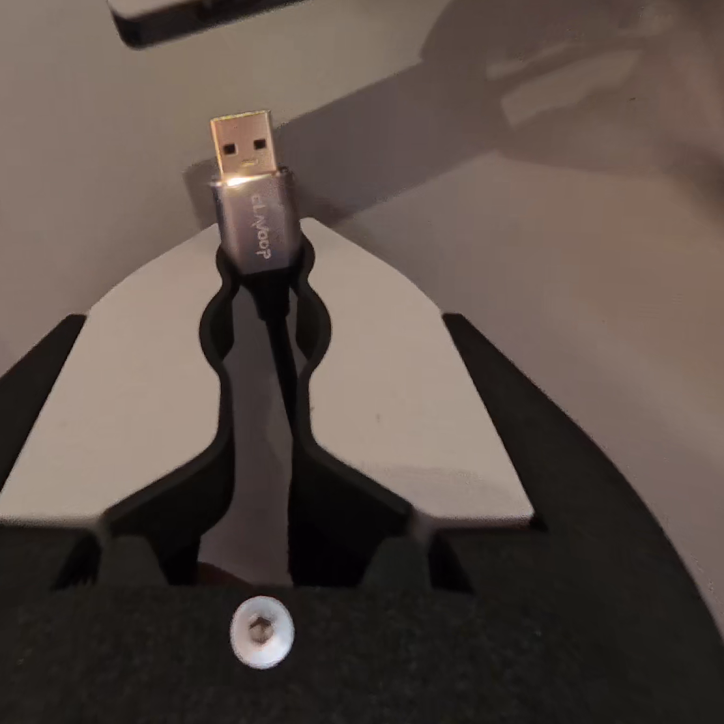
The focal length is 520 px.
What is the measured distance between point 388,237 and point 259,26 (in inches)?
3.26

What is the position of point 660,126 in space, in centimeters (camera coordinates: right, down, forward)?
(9.2, -7.7, 17.4)

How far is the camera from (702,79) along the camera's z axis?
174 mm

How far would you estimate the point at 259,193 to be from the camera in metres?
0.10

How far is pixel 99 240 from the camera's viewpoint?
157 mm

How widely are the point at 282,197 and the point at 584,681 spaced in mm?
84

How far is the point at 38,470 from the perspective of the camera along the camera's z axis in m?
0.07

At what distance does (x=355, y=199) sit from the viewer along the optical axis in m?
0.17

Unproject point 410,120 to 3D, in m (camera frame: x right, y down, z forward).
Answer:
(0.015, -0.080, 0.165)

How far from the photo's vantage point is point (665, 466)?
187mm

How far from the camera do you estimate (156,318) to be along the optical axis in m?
0.09

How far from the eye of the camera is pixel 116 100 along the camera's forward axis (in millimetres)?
151

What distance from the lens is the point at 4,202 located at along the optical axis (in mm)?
151

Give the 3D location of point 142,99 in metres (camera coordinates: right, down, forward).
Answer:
(-0.074, -0.088, 0.153)

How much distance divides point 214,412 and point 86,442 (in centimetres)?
1.8
